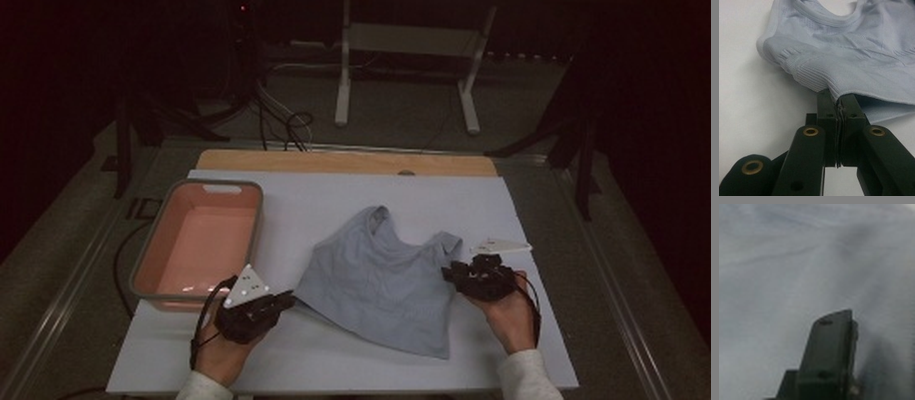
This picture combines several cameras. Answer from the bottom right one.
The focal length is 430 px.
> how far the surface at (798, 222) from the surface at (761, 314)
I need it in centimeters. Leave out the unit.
5.2
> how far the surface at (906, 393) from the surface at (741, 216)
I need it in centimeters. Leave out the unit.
13.6
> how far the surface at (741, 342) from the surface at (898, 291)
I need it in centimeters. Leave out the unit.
7.9
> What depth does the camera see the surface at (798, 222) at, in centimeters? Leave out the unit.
20.3
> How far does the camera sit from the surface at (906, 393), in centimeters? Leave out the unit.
10.3
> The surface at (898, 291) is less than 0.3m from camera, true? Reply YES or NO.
YES
